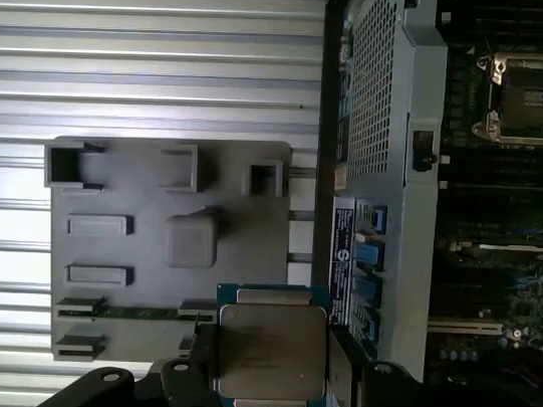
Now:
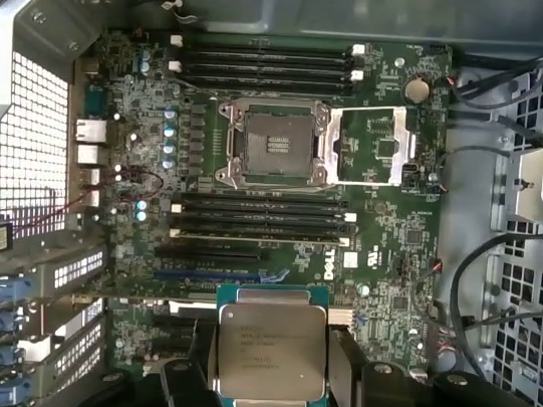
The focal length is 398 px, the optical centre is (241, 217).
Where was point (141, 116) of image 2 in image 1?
hidden
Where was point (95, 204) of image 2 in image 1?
hidden
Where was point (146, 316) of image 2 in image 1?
hidden
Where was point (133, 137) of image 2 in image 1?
hidden
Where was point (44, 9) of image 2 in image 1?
out of view
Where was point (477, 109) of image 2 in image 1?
out of view
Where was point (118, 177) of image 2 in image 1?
hidden
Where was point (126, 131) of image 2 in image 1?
hidden
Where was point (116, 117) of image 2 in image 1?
hidden
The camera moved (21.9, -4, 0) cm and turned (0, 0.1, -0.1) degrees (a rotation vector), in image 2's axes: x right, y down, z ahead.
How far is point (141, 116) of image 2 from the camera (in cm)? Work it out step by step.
Same point in image 1: hidden, so can't triangulate
Depth by eye ≈ 33.7 cm
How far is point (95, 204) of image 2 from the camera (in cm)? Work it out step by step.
Same point in image 1: hidden, so can't triangulate
Depth by eye ≈ 32.7 cm
